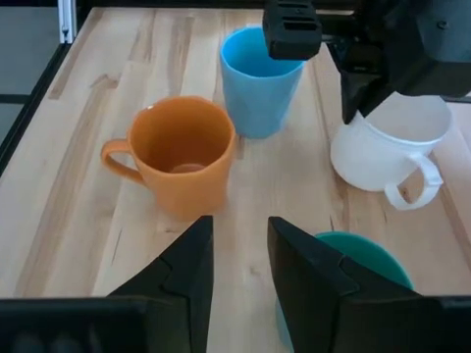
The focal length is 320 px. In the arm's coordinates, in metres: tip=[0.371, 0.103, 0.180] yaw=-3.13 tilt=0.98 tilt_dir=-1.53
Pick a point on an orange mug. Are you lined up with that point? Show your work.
Orange mug: at (183, 156)
Spot straight below the gripper: (241, 332)
Gap right in the image: about -0.053 m
Gap up in the image: about 0.158 m
Image right, in the arm's axes = (cos(yaw), sin(yaw)) = (cos(-3.13), sin(-3.13)) = (-1.000, -0.012)
Image up, in the arm's axes = (-sin(yaw), cos(yaw)) = (0.012, -1.000)
Move = gap right * image right + gap up * image up = -0.053 * (-1.000, -0.012) + 0.158 * (0.012, -1.000) = (0.055, -0.157) m
Goal = tip + move = (0.371, 0.103) + (0.055, -0.157) = (0.426, -0.054) m
Distance to move = sqrt(0.055^2 + (-0.157)^2) = 0.166 m
Lined up (within 0.02 m)? 0.166 >= 0.02, so no
